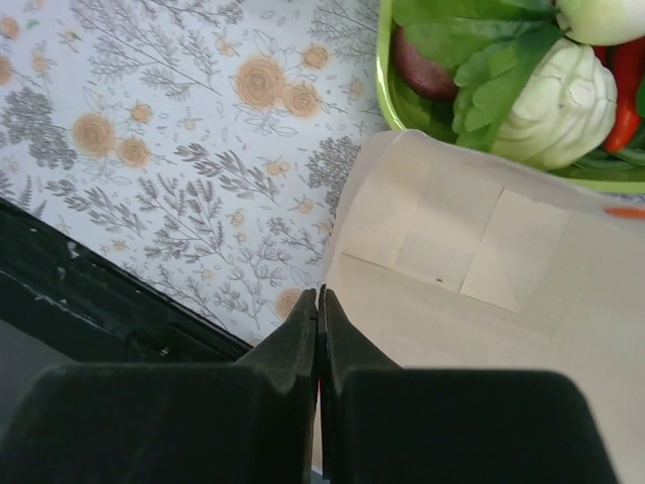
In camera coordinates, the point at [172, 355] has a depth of 431 mm.
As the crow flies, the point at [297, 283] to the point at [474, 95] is 244 mm.
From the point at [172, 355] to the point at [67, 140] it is 244 mm.
